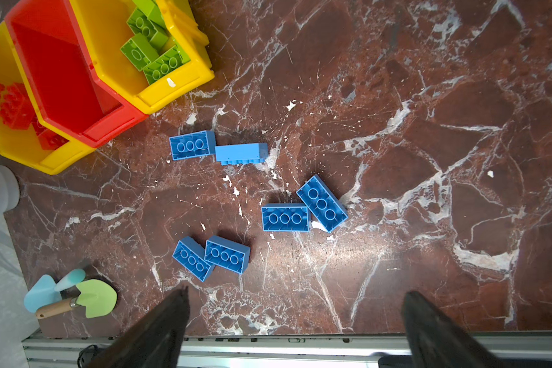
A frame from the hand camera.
Question: If the photo is rotated 90 degrees clockwise, which ends up farther right: the blue brick at x=316, y=195 or the side-lying lego at x=226, y=253?
Answer: the blue brick

Question: Numbering them 1 and 2 from the left in this photo, which gets number 1, the side-lying lego at x=226, y=253 or the blue brick at x=316, y=195?
Answer: the side-lying lego

Question: If the blue brick at x=316, y=195 and the side-lying lego at x=226, y=253 were packed in a box in reverse order from how the photo shows them, which side would the side-lying lego at x=226, y=253 be on, left or right?
Answer: right

Question: For a grab at the centre of this view, which way would the grab be too far relative to the red container at x=79, y=106, right or left?
Answer: right

